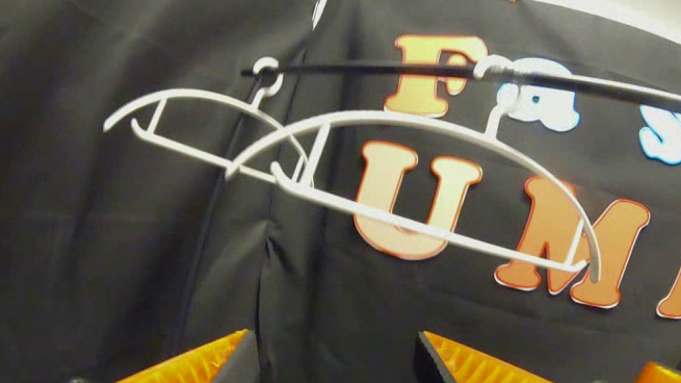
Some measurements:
Estimate the camera's range to the thin dark metal rail located at (594, 84).
[A] 10.5 centimetres
[B] 14.9 centimetres
[C] 30.0 centimetres
[D] 21.2 centimetres
D
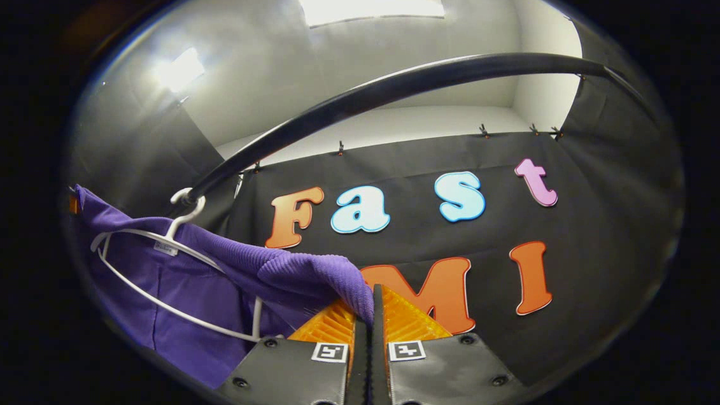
Estimate the camera's range to point (439, 248).
[A] 13.2 centimetres
[B] 28.3 centimetres
[C] 60.5 centimetres
[D] 129.5 centimetres
C
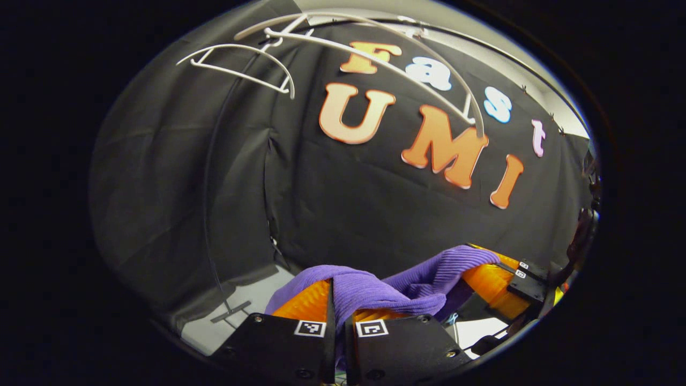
Estimate the camera's range to point (487, 172).
[A] 252.3 centimetres
[B] 53.1 centimetres
[C] 115.8 centimetres
[D] 549.8 centimetres
B
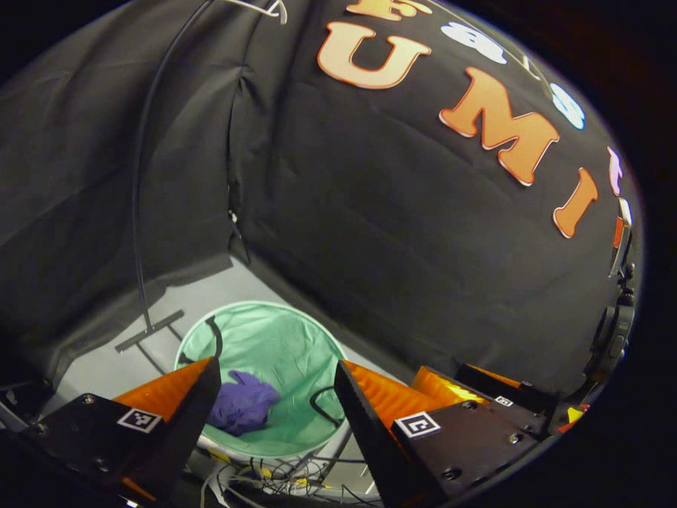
Estimate the camera's range to point (142, 197).
[A] 54.9 centimetres
[B] 108.9 centimetres
[C] 216.0 centimetres
[D] 428.4 centimetres
A
